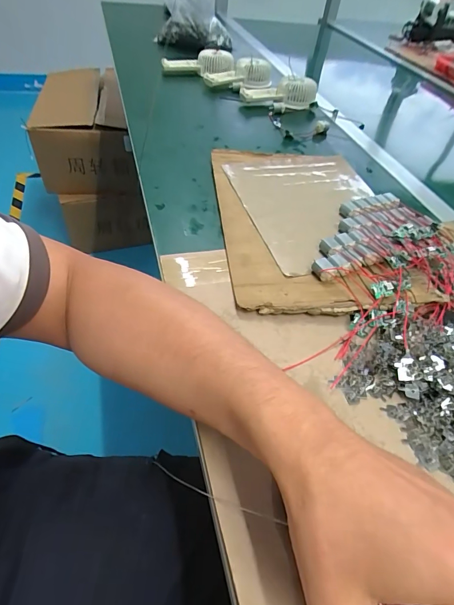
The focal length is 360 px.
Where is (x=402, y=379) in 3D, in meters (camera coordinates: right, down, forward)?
(0.152, 0.067, 0.309)

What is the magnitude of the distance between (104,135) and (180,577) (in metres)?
1.260

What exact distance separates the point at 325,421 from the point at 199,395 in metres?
0.080

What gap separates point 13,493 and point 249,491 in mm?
254

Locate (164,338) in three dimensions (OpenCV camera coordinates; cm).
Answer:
(-4.4, 2.6, 25.2)

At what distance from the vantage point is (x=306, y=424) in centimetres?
19.8

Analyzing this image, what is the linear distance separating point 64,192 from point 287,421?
1406mm

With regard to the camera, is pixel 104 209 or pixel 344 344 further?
pixel 104 209

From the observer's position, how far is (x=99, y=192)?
1391 millimetres

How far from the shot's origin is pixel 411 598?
0.152 m

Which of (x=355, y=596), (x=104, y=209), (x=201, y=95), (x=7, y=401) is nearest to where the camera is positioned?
(x=355, y=596)

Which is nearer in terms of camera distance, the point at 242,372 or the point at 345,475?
the point at 345,475

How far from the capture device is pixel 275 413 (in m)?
0.202

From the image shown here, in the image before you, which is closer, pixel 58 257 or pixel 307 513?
pixel 307 513

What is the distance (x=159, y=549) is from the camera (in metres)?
0.314

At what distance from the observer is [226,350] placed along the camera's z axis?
0.237 meters

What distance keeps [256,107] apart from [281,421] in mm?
694

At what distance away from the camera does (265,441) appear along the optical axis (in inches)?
7.78

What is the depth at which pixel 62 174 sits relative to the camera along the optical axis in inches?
51.01

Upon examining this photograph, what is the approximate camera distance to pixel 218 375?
0.223 metres

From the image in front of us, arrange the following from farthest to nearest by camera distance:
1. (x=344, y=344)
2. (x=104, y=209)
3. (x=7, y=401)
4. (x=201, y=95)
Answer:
(x=104, y=209) → (x=7, y=401) → (x=201, y=95) → (x=344, y=344)

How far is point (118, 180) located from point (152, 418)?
0.843m

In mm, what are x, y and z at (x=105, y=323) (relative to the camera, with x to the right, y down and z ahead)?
(-96, 17, 282)
